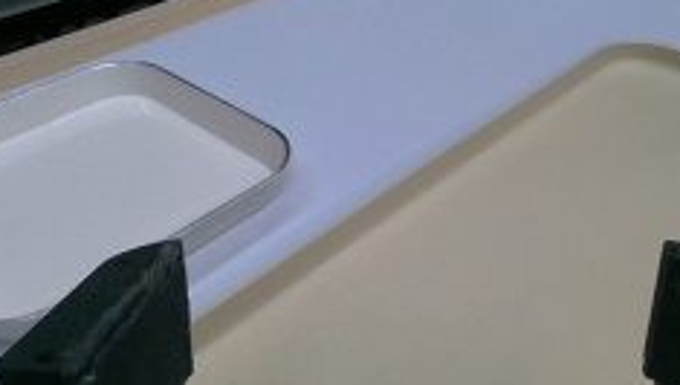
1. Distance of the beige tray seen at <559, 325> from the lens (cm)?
22.6 centimeters
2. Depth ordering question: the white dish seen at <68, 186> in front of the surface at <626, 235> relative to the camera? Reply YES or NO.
NO
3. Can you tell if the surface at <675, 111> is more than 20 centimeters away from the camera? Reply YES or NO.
YES
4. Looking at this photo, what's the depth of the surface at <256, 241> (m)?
0.270 meters
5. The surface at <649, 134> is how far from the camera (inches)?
12.6 inches
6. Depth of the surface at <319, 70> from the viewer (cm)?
38.5 centimeters
